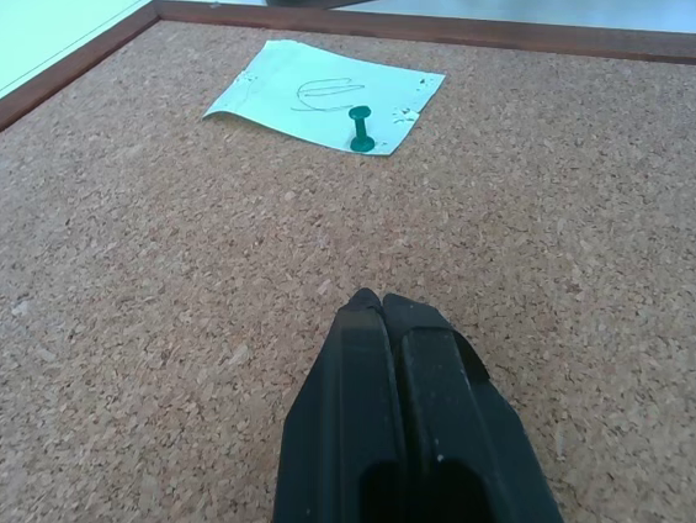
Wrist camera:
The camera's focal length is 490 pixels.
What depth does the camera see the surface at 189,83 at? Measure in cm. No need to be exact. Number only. 19
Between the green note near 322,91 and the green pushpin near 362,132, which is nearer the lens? green pushpin
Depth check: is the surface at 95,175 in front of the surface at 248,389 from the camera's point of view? No.
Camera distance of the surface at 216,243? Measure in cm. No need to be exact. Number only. 13
